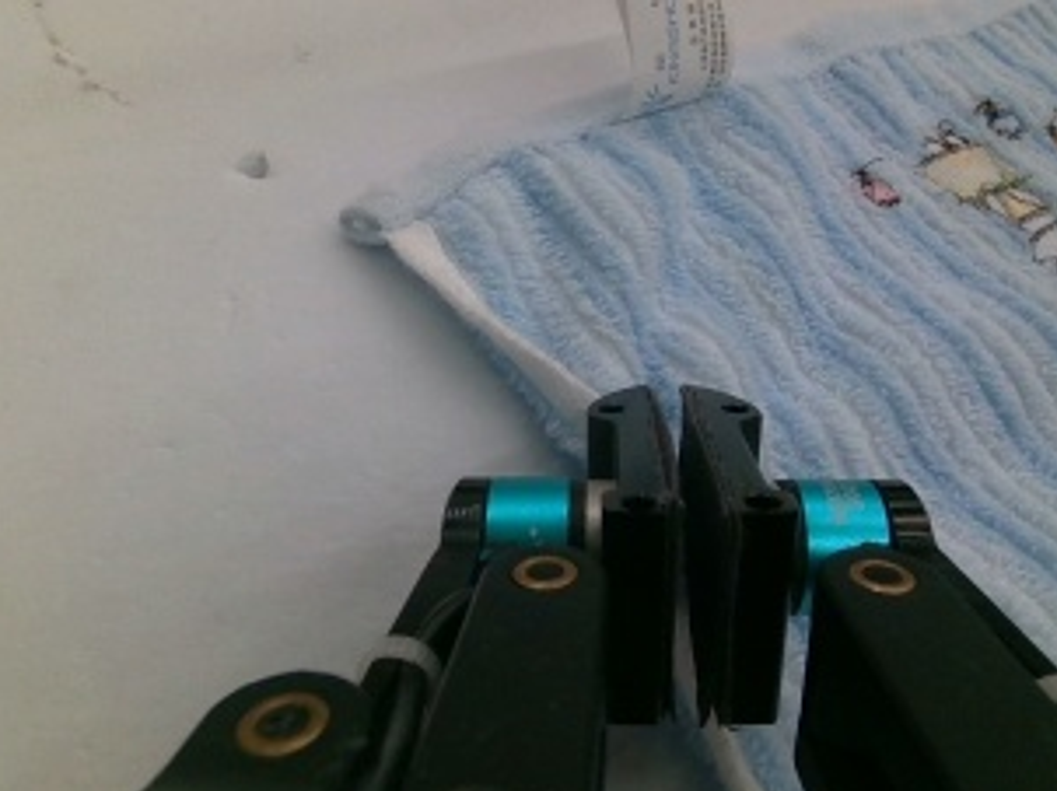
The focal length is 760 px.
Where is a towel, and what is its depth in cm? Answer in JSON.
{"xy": [932, 351], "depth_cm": 14.2}
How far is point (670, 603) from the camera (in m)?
0.08
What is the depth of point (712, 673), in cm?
8.0
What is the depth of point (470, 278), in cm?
13.1
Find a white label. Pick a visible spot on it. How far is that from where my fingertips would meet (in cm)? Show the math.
Where the fingertips would meet: pixel (656, 470), depth ≈ 11.4 cm
White label: pixel (673, 43), depth ≈ 15.5 cm
Ahead = object depth - fingertip depth = 15.5 - 11.4 = 4.1 cm
Right of the fingertips ≈ 0.7 cm
Down from the fingertips ≈ -8.4 cm
Total distance = √(ahead² + right² + down²) = √(4.1² + 0.7² + (-8.4)²) = 9.4 cm
